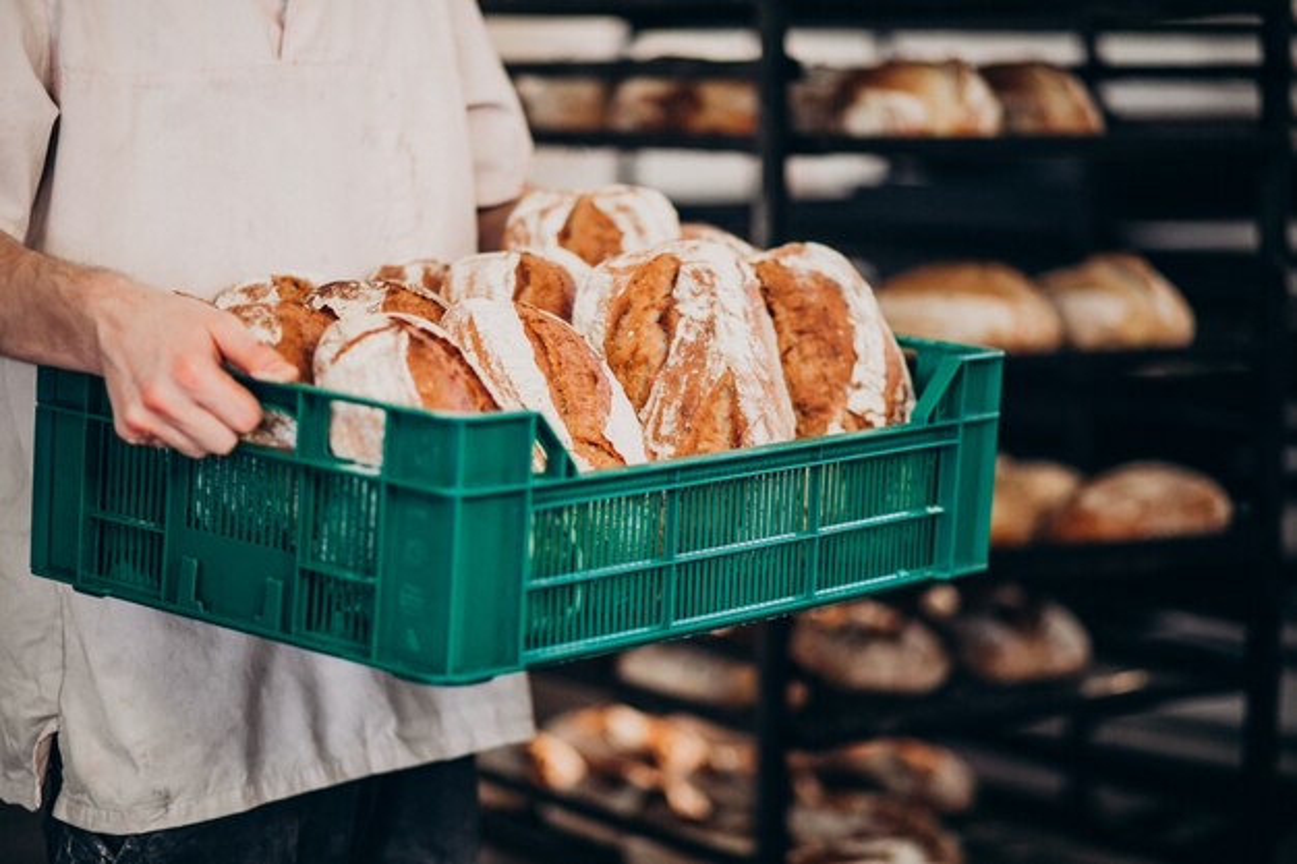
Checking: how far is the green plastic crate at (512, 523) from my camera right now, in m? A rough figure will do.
about 1.60 metres

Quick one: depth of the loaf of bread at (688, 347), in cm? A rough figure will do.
about 192 centimetres

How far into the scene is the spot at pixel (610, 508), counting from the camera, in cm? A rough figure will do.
about 167 centimetres

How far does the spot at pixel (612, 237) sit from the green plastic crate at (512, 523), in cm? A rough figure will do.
about 64 centimetres

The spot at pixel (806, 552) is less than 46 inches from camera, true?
no

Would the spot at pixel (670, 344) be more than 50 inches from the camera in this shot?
yes

